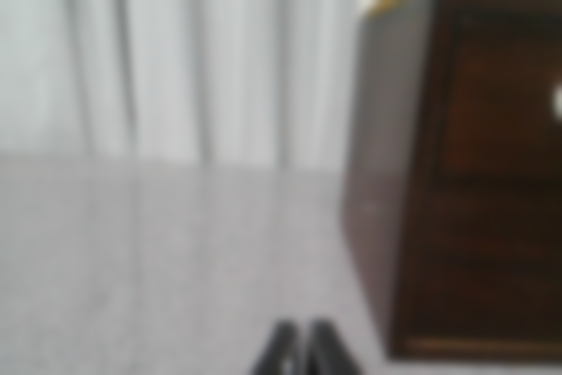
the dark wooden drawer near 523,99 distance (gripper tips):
198 millimetres.
